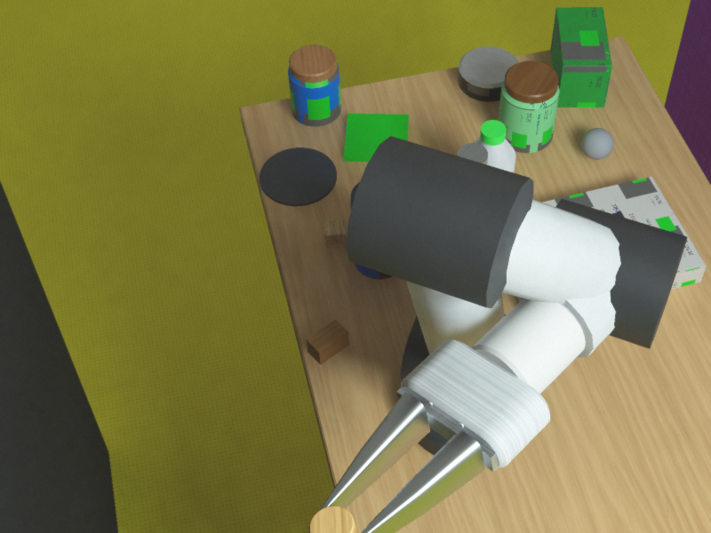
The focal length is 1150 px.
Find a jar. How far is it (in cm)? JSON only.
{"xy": [529, 106], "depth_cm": 146.1}
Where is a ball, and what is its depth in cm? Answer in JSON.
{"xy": [597, 143], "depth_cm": 148.9}
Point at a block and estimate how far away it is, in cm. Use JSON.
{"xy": [328, 342], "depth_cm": 131.8}
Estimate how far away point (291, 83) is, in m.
1.527
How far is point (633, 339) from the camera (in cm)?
99.2
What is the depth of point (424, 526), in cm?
120.1
